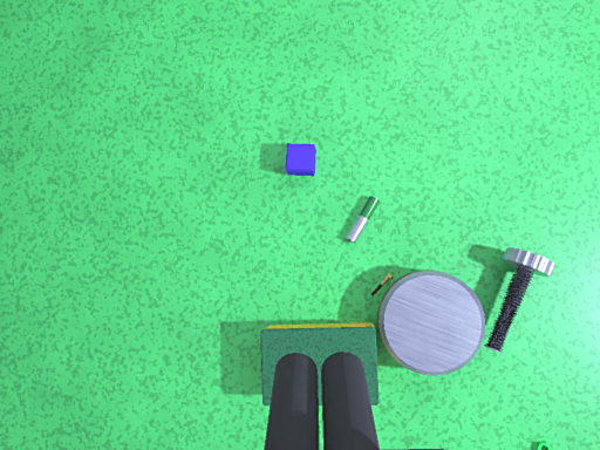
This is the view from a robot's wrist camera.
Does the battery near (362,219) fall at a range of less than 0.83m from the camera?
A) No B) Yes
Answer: B
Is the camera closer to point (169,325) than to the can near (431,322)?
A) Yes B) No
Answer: B
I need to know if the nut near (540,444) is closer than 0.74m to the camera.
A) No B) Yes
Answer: B
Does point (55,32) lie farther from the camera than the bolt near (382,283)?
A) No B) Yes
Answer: B
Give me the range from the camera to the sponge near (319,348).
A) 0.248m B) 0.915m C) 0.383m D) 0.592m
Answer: C
